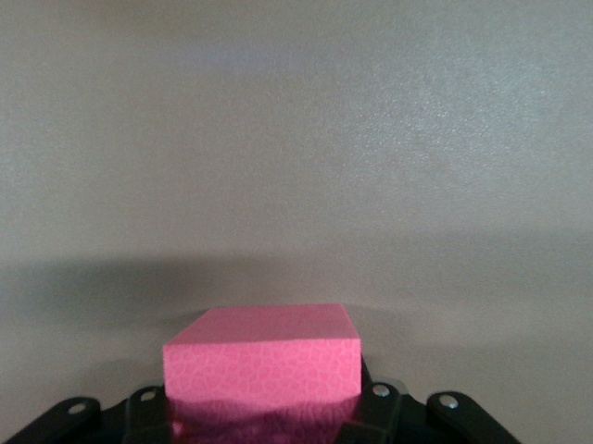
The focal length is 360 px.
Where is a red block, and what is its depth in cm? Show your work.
Position in the image: (262, 365)
Opposite edges: (165, 377), (359, 371)
Span in the image = sqrt((359 - 165)**2 + (377 - 371)**2) = 194 px
Actual span ~ 5.8 cm
Depth = focal length * actual span / span in the image = 360 * 5.8 / 194 = 10.8 cm
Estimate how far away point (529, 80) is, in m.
0.158
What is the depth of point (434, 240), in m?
0.163
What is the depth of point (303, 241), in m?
0.164
